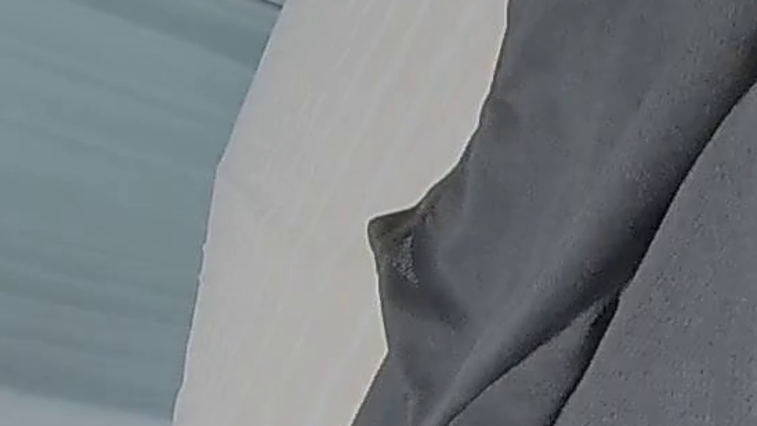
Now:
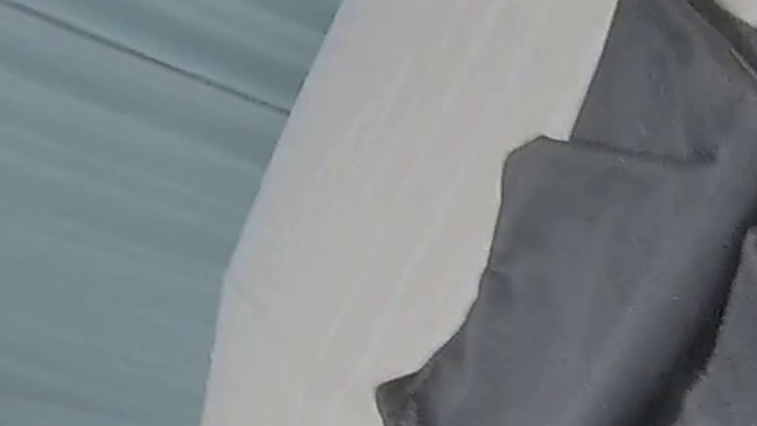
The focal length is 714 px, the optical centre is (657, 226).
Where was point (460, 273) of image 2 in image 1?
[461, 113]
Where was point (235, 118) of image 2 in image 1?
[227, 15]
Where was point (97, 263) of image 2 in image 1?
[89, 163]
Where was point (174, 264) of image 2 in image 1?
[167, 163]
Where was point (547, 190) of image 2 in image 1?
[558, 6]
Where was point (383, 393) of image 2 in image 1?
[376, 229]
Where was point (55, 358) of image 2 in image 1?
[49, 260]
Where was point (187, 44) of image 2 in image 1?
out of view
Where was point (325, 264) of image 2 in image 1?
[319, 137]
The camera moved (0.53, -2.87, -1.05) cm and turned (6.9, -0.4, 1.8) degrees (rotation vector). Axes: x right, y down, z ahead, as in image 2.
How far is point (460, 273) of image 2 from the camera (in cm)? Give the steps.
Match in image 1: (461, 113)
Lens distortion: small
With the camera's turn undone = (461, 113) rotated by (-6.9, 0.4, -1.8) degrees = (466, 206)
Parallax in y = 206 - 273 = -67 px
Pixels from centre = 206 - 226 = -20 px
Depth = (focal length · move down - pixels from centre · move ahead) / parallax = (714 · (-2.87) - (-20) · (-1.05)) / (-67) = (-2049.18 - 21) / (-67) = -2070.18 / (-67) = 30.9 cm
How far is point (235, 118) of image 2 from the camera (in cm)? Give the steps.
Match in image 1: (227, 15)
Lens distortion: too large to triangulate
Estimated depth ≈ 153.6 cm
